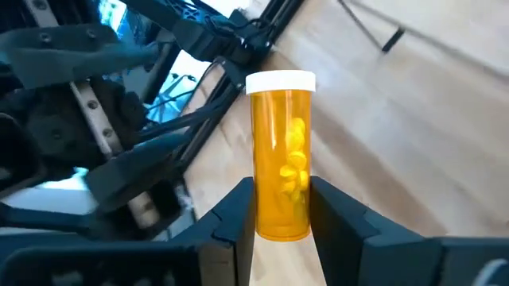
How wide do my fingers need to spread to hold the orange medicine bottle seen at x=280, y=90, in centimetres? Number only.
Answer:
2.2
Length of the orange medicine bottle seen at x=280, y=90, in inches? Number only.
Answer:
2.4
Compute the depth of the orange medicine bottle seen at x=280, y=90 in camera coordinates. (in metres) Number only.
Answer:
0.092
